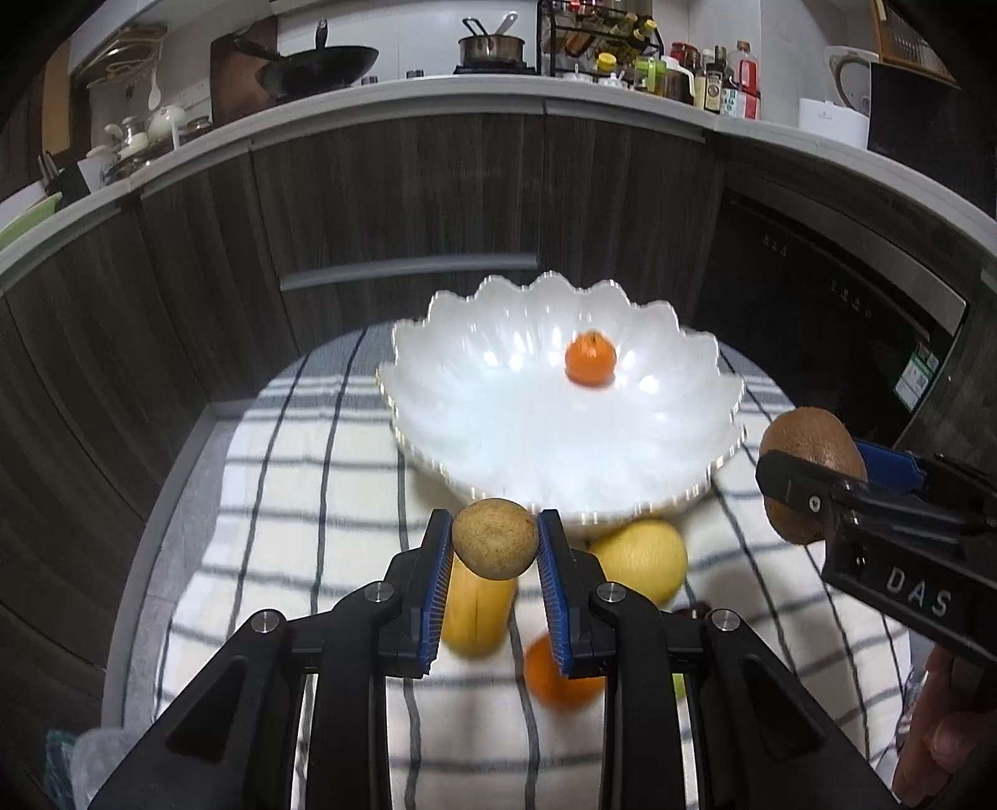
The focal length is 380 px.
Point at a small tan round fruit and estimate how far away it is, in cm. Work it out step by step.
Pixel: (496, 538)
Endpoints: (495, 498), (495, 579)
Apparent size = 579 - 498 = 81 px
Real size ≈ 2.4 cm
Depth = focal length * real size / apparent size = 380 * 2.4 / 81 = 11.3 cm
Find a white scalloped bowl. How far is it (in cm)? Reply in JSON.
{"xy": [479, 395], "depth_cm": 33.8}
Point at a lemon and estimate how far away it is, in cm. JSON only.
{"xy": [645, 558], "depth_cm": 18.1}
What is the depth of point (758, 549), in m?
0.23
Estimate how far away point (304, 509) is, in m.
0.25
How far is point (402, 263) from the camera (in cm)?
74.5
